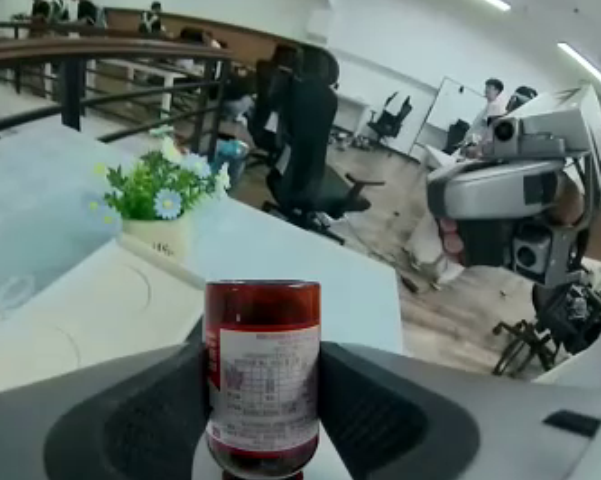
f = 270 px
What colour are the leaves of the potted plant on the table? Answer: Green
From the camera's point of view, is the small bottle at [260, 383] or the spot at [408, 71] farther away? Answer: the spot at [408, 71]
Assess if the spot at [231, 448] is at a larger distance from the camera than the spot at [213, 150]. Answer: no
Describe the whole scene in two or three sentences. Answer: A gripper with dark fingers holds a small bottle in front of a pale table, where a pot of artificial-looking flowers stands. Behind it is an office-like room with black swivel chairs, a railing, a whiteboard and several people in the background. Part of a grey and white robot is visible on the right.
Kindly provide the distance between the spot at [318, 110] and the spot at [242, 309]. Roughly is fine. Answer: around 1.31 m
What's the z-distance of the spot at [329, 383] from the camera? Roughly is fine. Answer: around 0.09 m
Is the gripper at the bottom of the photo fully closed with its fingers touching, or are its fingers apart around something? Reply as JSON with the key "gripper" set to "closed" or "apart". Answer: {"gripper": "apart"}
